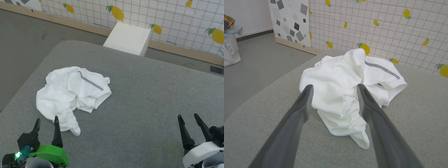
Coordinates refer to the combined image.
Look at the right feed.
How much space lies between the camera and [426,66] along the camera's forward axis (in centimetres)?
85.2

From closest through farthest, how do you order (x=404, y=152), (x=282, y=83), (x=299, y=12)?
(x=404, y=152) → (x=282, y=83) → (x=299, y=12)

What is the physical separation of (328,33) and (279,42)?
2.553 ft

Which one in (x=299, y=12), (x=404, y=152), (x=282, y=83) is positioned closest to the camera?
(x=404, y=152)

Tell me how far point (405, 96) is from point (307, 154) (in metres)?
0.259

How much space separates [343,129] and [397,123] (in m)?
0.112

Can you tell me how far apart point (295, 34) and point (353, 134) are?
1.298m

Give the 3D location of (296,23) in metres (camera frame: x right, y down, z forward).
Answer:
(-0.407, -0.625, 1.139)

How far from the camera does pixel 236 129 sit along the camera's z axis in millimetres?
199

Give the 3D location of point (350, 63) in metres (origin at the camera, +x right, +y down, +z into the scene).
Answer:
(0.031, -0.044, 0.240)

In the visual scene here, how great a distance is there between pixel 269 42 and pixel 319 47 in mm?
805

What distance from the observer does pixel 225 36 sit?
0.866 m

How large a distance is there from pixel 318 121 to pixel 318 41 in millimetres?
1062

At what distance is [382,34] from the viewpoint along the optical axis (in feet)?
2.846

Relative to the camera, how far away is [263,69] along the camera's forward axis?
3.269 ft

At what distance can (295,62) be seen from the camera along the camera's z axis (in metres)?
1.133

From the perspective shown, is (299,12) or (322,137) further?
(299,12)

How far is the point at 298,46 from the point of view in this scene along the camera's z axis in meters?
1.300

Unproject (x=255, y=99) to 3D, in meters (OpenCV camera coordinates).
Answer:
(-0.189, 0.036, 0.259)

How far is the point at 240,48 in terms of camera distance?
4.281 ft

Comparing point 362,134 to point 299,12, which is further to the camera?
point 299,12

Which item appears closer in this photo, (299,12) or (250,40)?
(299,12)

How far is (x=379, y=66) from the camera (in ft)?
0.916
